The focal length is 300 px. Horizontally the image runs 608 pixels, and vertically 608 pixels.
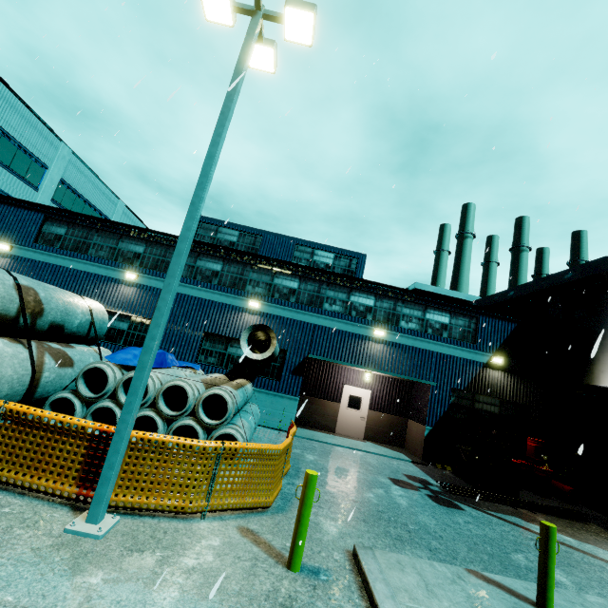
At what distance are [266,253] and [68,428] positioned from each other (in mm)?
14386

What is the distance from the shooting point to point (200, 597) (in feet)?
11.9

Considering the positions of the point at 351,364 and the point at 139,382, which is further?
the point at 351,364

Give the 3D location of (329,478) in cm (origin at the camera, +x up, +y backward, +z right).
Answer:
(-506, -883, 73)

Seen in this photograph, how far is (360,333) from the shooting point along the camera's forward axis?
14.7m

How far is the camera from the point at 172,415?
26.5 ft

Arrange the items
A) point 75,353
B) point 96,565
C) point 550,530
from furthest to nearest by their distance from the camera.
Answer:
1. point 75,353
2. point 550,530
3. point 96,565

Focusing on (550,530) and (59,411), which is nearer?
(550,530)

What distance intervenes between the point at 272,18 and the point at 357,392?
14886 millimetres

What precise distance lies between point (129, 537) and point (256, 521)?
6.99 ft

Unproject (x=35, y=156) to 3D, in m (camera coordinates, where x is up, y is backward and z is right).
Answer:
(10.12, -20.83, -18.39)

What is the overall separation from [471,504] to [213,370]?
10.8m

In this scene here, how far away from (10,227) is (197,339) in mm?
10542

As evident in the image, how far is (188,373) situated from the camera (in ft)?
37.6

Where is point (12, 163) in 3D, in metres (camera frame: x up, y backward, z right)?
(9.02, -19.56, -18.74)

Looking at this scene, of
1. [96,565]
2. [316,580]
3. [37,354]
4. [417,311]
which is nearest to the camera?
[96,565]

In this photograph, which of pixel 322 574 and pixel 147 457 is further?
pixel 147 457

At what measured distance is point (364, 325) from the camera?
1479cm

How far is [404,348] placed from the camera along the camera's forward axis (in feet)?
48.2

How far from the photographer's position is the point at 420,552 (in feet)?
19.1

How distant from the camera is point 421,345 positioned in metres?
14.8

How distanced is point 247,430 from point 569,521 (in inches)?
430

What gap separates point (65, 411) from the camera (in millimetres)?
8586
